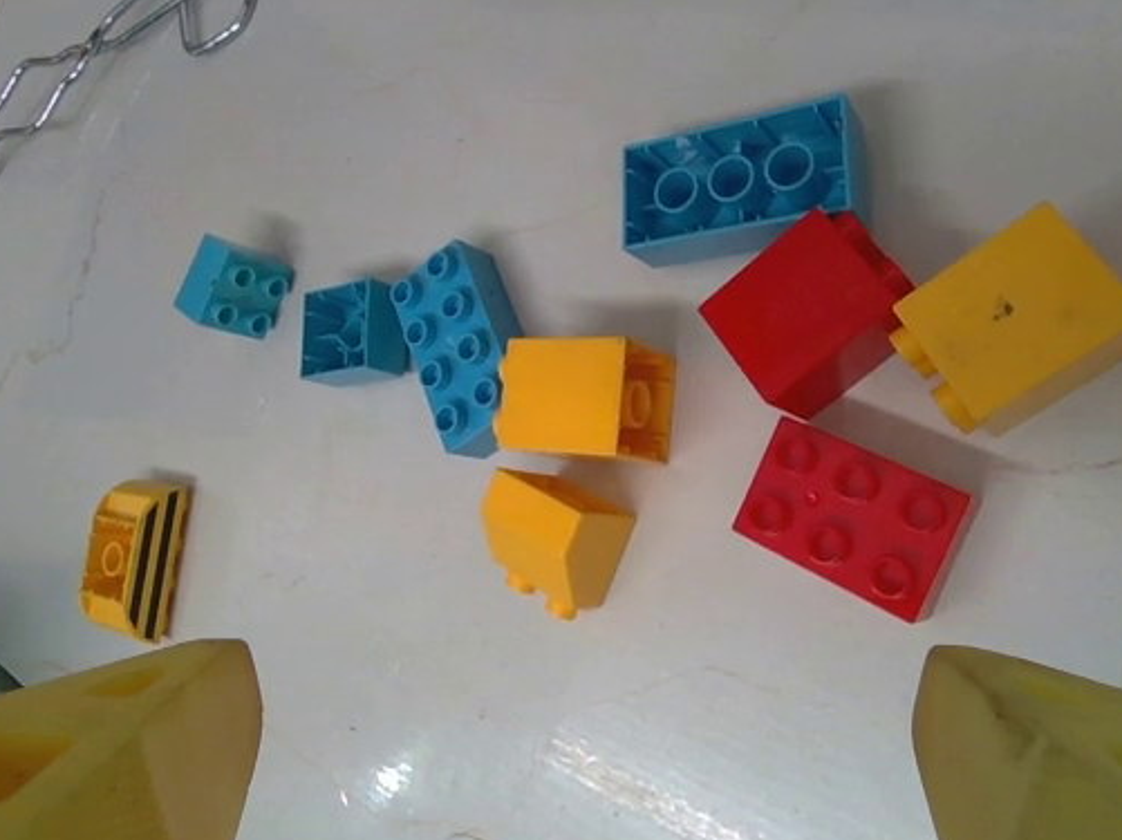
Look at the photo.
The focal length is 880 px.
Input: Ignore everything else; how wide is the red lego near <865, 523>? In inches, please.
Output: 1.2 in.
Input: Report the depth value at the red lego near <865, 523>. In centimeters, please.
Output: 20.4 cm.
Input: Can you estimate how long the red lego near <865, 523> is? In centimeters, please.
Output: 4.9 cm.
